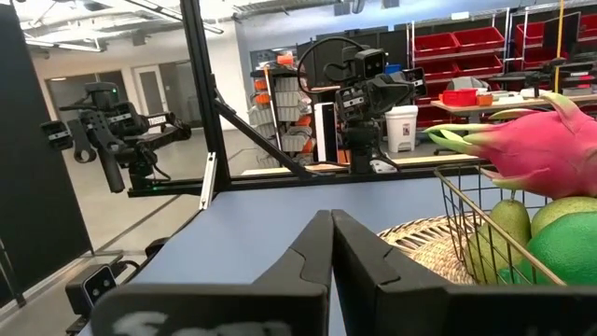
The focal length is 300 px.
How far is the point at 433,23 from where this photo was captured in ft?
12.804

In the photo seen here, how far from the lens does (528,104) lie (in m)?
2.155

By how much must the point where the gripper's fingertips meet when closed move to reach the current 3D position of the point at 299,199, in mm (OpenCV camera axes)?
(-10, 49, 566)

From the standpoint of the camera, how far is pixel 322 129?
103.57 inches

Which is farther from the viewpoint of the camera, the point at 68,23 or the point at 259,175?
the point at 68,23

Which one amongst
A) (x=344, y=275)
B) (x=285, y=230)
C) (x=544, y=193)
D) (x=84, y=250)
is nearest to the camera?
(x=344, y=275)

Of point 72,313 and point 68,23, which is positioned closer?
point 72,313

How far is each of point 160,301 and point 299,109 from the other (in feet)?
9.089

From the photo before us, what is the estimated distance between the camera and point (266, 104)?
8.892 ft

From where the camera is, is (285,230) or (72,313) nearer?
(72,313)

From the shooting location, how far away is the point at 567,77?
2283mm

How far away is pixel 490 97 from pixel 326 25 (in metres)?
3.101

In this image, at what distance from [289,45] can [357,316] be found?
17.151 ft

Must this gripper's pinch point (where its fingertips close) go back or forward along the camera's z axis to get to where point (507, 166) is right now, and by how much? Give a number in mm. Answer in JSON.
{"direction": "forward", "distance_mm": 201}

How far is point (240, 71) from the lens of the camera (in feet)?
15.945

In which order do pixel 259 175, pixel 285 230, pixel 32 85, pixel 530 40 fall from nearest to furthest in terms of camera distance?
pixel 285 230 < pixel 259 175 < pixel 32 85 < pixel 530 40

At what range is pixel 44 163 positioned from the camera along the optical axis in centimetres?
204.2

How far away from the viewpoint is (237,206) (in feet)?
2.215

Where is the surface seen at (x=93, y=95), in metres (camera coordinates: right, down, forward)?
(-0.446, -0.159, 0.647)

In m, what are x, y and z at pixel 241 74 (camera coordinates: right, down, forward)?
(-0.947, -1.533, 4.864)

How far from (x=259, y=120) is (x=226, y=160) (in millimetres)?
2076

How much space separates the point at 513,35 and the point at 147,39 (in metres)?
4.749

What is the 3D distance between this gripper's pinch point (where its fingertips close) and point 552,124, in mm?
295

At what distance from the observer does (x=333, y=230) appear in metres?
0.087

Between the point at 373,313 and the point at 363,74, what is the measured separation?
1.835 feet

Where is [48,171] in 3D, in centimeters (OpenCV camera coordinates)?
(-173.7, 1.5, 206.7)

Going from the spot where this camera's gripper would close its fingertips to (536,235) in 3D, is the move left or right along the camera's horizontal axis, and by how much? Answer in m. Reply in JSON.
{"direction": "right", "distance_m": 0.166}
